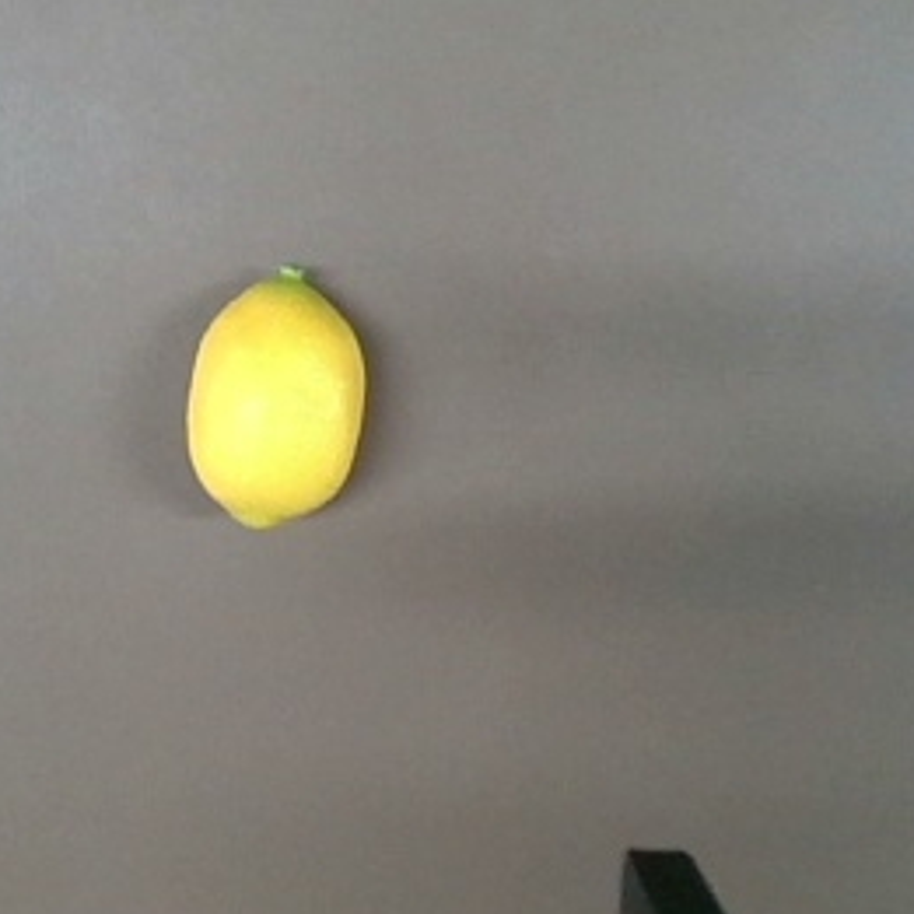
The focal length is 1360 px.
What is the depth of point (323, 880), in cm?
54.5
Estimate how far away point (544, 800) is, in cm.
54.0
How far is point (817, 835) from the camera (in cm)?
54.1
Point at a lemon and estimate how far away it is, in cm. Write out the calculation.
Pixel: (278, 390)
Opposite edges: (274, 278), (274, 523)
Apparent span = 523 - 278 = 245 px
Physical span ~ 8.7 cm
Distance from the camera = focal length * physical span / apparent span = 1360 * 8.7 / 245 = 48.3 cm
